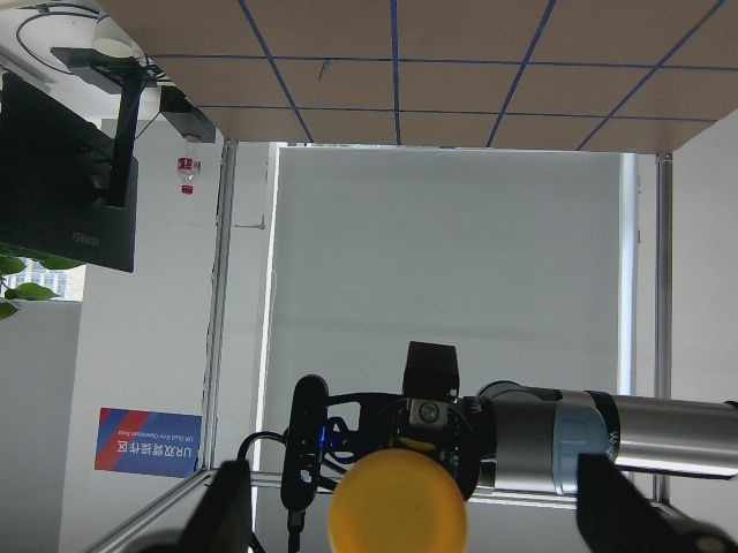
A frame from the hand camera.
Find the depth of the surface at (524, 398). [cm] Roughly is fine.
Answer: Looks like 50 centimetres.
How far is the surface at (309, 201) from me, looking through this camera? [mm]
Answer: Close to 2498 millimetres.
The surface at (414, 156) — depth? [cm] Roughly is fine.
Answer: Maybe 248 centimetres.
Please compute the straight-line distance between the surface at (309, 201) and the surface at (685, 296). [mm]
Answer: Estimated: 1683 millimetres.
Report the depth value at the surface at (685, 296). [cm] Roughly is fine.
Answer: About 222 centimetres.
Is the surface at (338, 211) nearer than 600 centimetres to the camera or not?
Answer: Yep.
